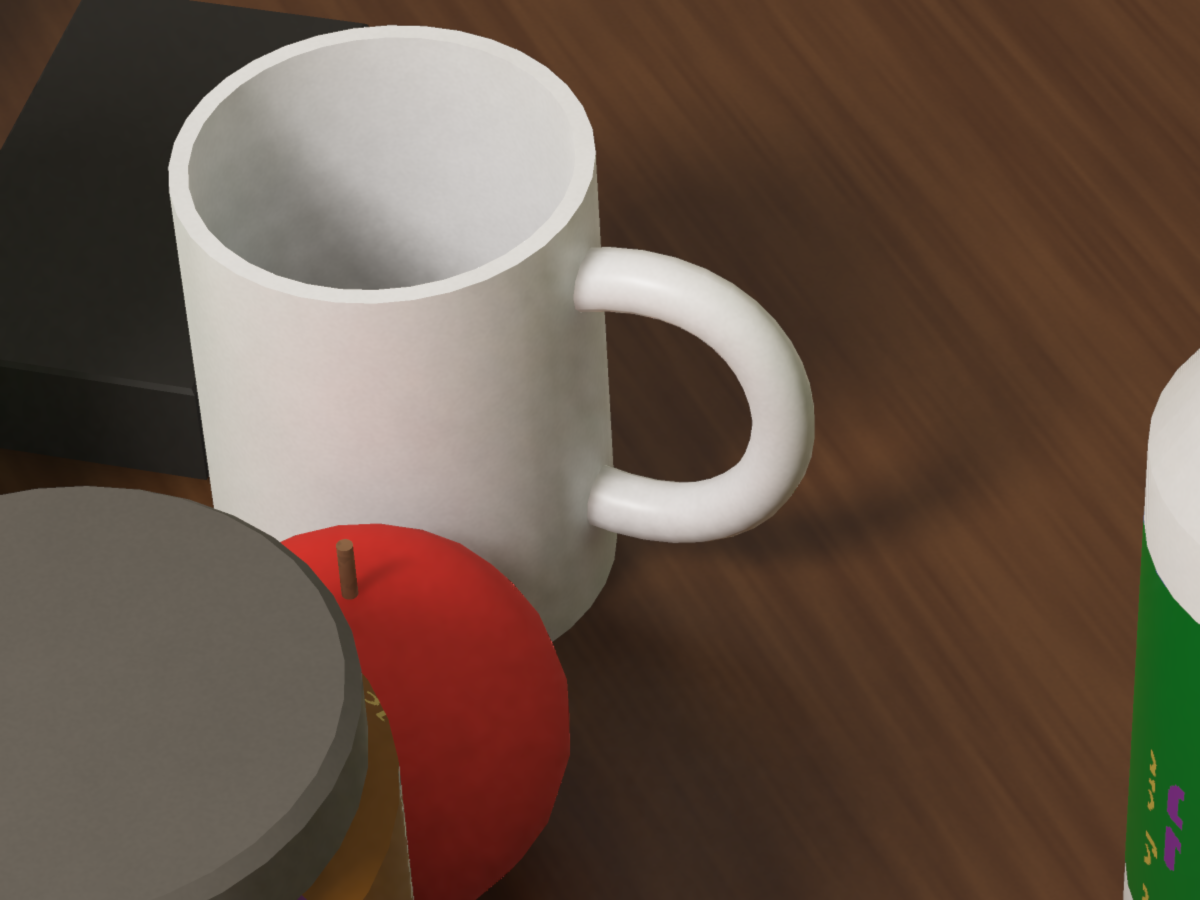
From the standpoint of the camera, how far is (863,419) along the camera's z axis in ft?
2.596

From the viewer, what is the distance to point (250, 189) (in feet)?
2.446

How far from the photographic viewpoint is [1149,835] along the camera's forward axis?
2.215 ft

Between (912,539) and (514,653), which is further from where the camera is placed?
(912,539)

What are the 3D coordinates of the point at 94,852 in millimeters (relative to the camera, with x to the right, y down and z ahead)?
(-62, 49, 568)

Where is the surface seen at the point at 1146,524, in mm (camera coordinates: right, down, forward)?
(76, 10, 645)

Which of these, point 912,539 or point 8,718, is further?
point 912,539

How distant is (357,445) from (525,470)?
29mm

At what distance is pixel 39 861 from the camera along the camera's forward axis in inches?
22.35

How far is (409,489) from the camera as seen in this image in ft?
2.363

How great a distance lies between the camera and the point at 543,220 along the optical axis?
750mm

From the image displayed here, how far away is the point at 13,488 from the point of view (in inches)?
31.02

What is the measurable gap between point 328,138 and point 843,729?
12.6 cm

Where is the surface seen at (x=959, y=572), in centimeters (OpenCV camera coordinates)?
(5.9, 2.0, 76.4)

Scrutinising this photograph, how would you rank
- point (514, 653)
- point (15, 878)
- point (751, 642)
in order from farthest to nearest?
1. point (751, 642)
2. point (514, 653)
3. point (15, 878)

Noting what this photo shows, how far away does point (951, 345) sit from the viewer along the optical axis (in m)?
0.804

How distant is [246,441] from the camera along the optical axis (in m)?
0.726

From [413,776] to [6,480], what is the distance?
142 millimetres

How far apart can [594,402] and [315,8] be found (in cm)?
16.9

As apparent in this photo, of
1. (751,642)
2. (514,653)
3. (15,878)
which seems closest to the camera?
(15,878)

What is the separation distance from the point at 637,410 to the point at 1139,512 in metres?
0.088

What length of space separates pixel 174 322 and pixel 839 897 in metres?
0.158

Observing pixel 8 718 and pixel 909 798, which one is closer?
pixel 8 718
